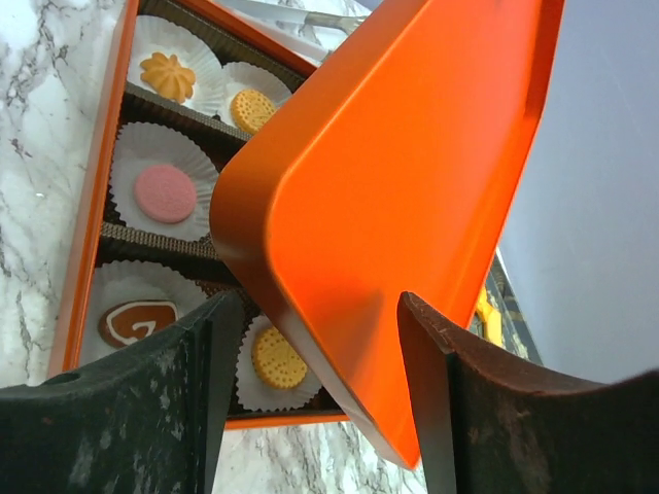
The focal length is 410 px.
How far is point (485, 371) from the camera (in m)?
0.077
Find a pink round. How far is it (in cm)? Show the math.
Position in the image: (166, 192)
Edge pixels: (143, 171), (188, 216)
Span in pixels = √((188 - 143)² + (216 - 171)²) = 64 px
Actual span ≈ 4.3 cm
Distance = focal length × actual span / span in pixels = 410 × 4.3 / 64 = 27.5 cm
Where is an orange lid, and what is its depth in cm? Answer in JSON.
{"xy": [369, 195], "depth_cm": 14.3}
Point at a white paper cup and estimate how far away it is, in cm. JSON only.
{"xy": [157, 35], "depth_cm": 32.9}
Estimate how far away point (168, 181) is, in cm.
29.6
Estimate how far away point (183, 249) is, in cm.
25.1
